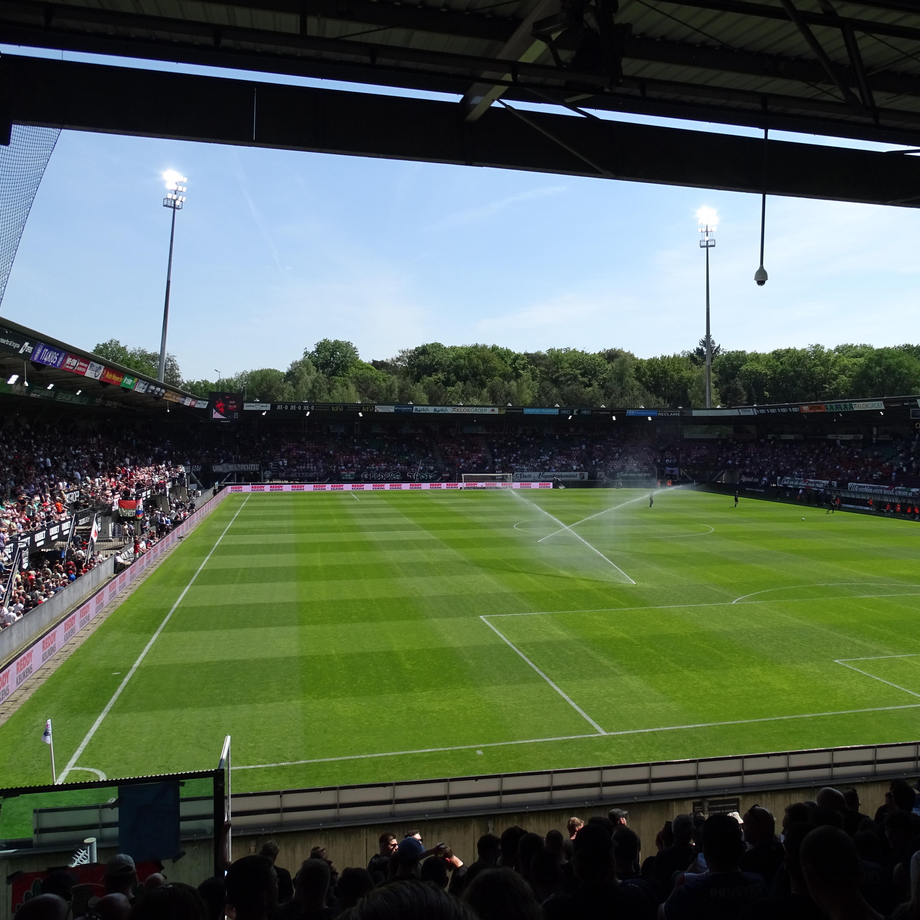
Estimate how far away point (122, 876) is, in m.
4.969
